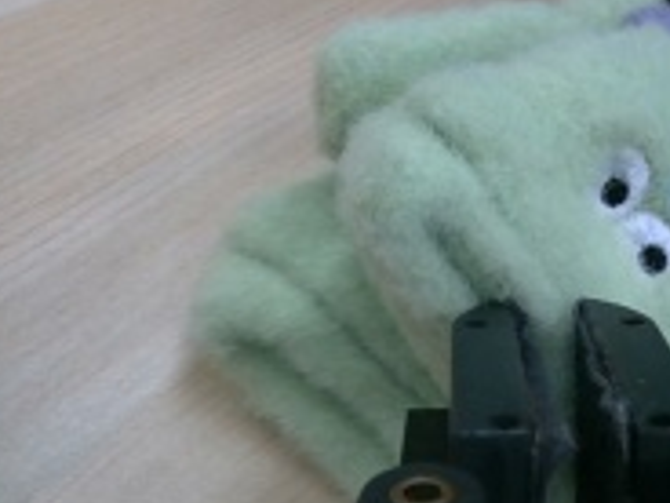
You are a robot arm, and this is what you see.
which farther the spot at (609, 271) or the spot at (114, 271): The spot at (114, 271).
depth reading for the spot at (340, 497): 136 millimeters.
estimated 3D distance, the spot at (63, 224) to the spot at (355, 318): 69 millimeters.
